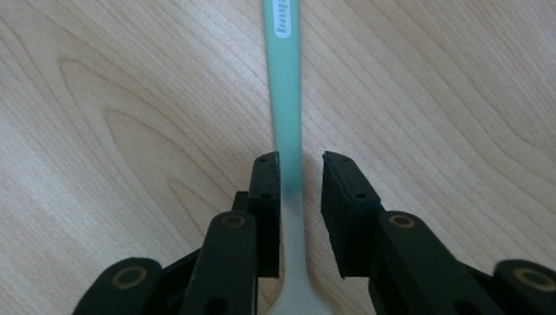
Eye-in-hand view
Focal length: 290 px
depth of the point at (x=112, y=21) (millimetres): 118
closer to viewer the point at (x=311, y=206) vs the point at (x=336, y=240): point at (x=336, y=240)
depth to the point at (x=544, y=87) (millimetres): 129
depth of the point at (x=231, y=108) (millimetres): 121
